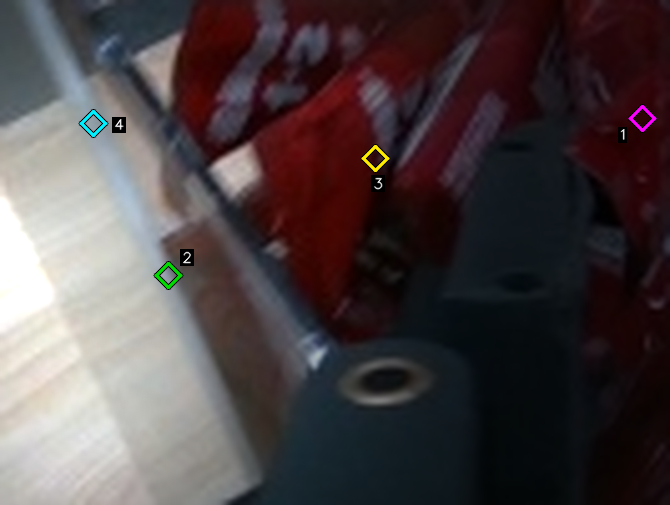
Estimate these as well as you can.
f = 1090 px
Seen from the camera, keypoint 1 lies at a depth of 3.8 inches.
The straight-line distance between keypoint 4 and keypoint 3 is 1.1 inches.
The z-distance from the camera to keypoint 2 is 5.2 inches.
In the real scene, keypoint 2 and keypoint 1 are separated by 2.4 inches, point to point.
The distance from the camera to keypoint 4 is 4.7 inches.
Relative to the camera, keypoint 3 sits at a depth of 4.8 inches.
